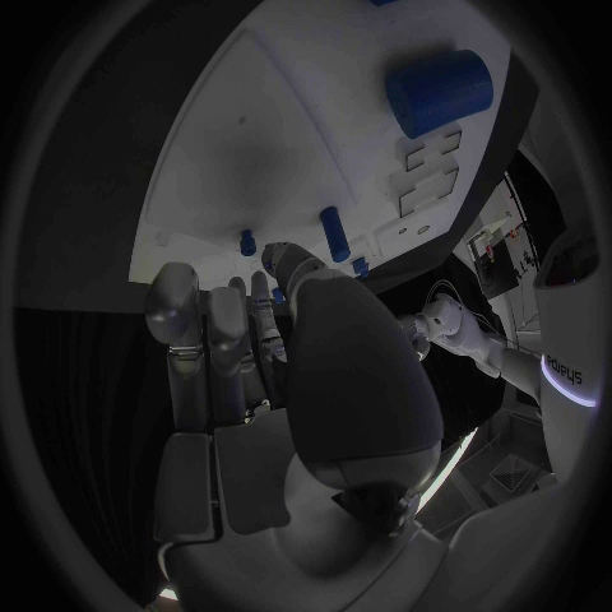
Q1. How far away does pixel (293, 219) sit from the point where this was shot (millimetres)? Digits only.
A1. 139

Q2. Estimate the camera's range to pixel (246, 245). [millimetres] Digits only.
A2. 130

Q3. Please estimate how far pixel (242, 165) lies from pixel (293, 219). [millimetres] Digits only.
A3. 64

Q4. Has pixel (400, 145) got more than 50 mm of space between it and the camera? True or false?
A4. true

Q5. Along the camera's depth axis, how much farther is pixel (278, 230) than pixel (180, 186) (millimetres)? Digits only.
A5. 70

